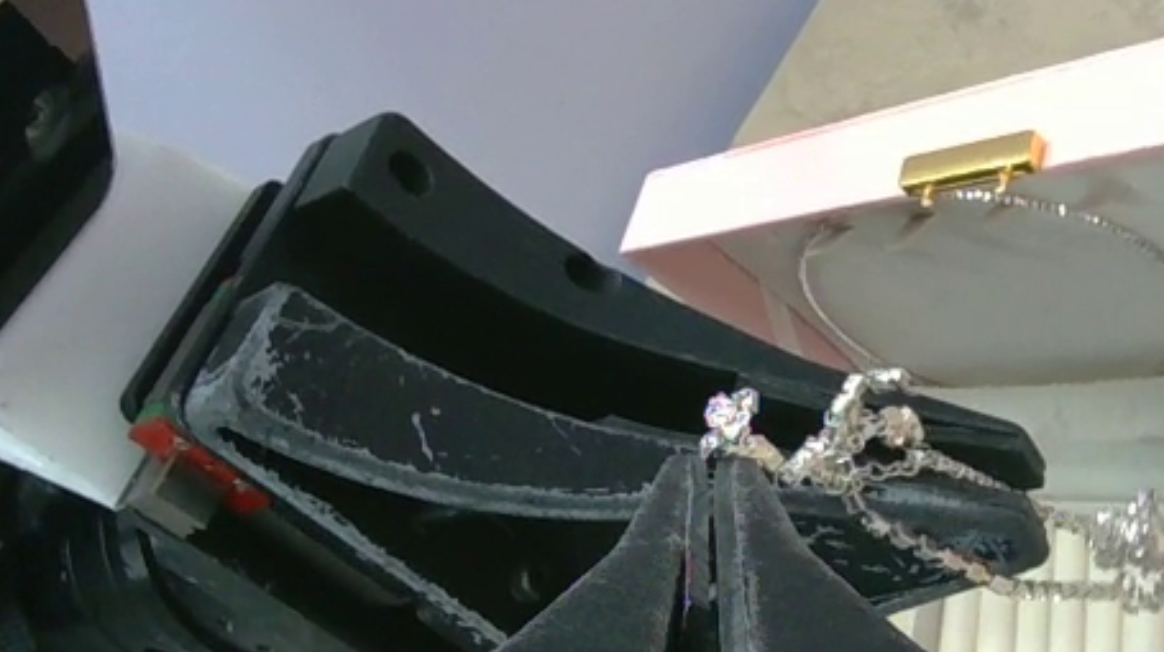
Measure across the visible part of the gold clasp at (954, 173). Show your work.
Actual size ≈ 3.2 cm
Edges: (901, 186), (1046, 153)
Apparent size = √((1046 − 901)² + (186 − 153)²) = 149 px
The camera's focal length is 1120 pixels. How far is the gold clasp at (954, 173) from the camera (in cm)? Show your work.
Depth = focal length × actual size / apparent size = 1120 × 3.2 / 149 = 24.1 cm
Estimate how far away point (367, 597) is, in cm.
17.0
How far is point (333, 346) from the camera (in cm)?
14.9
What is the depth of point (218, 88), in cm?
53.9
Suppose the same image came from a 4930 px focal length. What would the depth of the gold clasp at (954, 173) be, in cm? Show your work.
Depth = focal length × actual size / apparent size = 4930 × 3.2 / 149 = 105.9 cm
